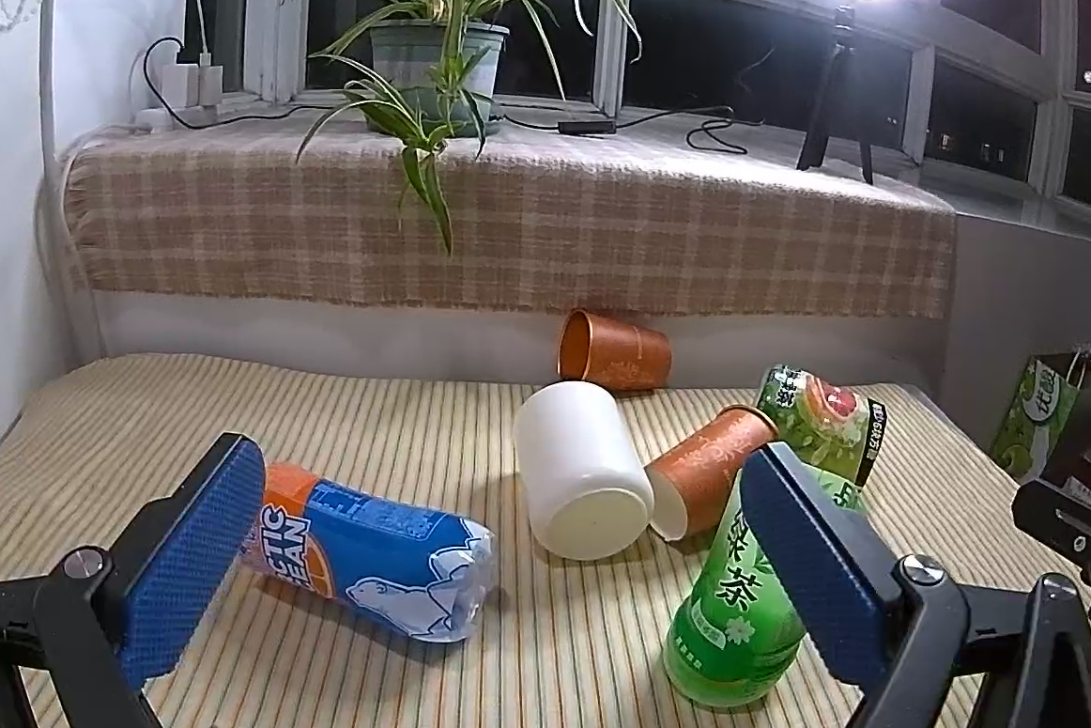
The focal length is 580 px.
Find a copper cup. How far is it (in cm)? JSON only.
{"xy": [606, 352], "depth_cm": 46.8}
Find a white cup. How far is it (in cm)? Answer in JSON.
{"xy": [586, 484], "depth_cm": 28.8}
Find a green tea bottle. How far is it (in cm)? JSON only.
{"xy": [737, 632], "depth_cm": 19.4}
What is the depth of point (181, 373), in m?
0.469
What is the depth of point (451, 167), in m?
0.461
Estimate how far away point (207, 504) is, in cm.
8.3
